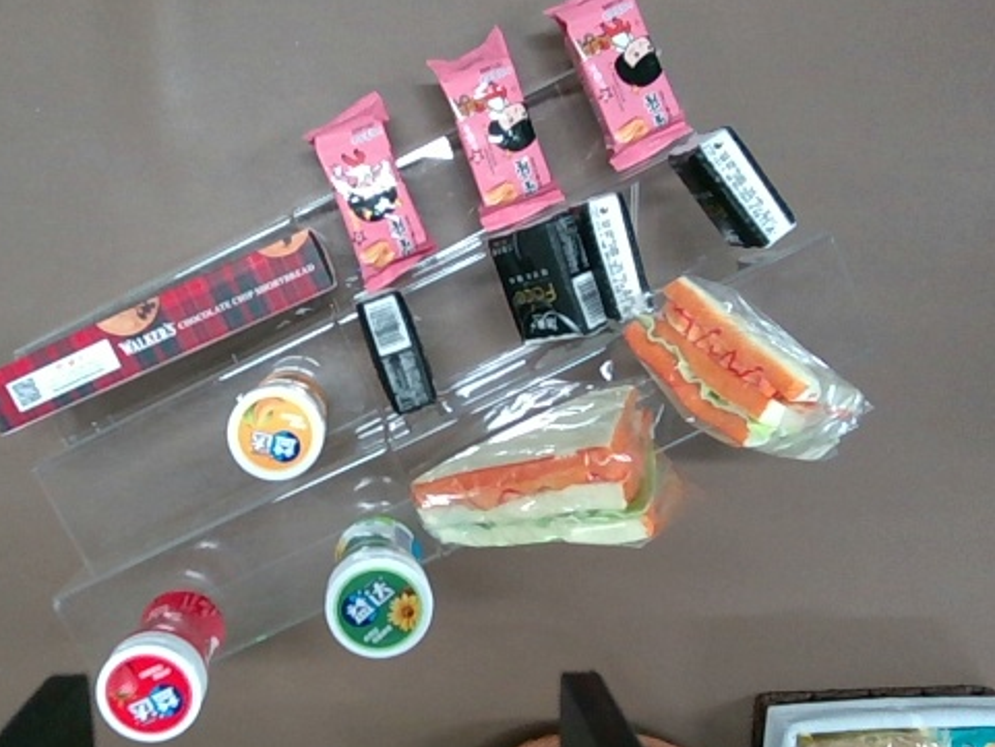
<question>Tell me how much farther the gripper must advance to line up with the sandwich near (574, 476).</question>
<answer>23.9 cm</answer>
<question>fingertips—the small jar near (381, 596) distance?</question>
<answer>25.4 cm</answer>
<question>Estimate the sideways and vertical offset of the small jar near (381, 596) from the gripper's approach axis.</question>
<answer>0.7 cm right, then 7.5 cm down</answer>
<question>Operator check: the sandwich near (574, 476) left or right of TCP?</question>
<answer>right</answer>
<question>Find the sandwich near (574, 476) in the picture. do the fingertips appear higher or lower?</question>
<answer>lower</answer>
